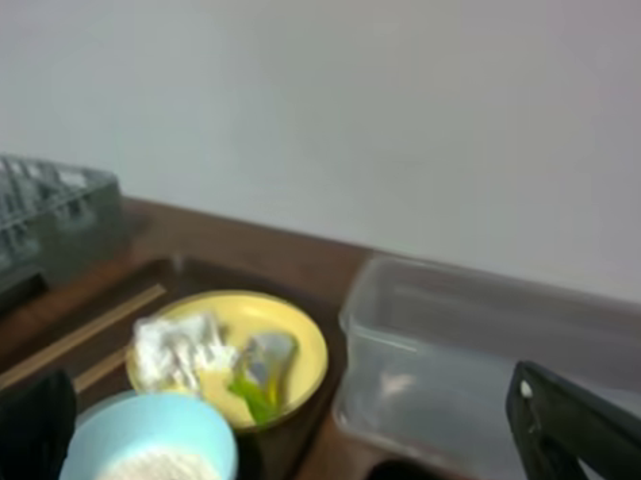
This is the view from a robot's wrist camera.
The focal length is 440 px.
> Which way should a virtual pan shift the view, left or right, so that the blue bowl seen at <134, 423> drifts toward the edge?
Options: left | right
right
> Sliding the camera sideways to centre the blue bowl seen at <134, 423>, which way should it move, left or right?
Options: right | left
left
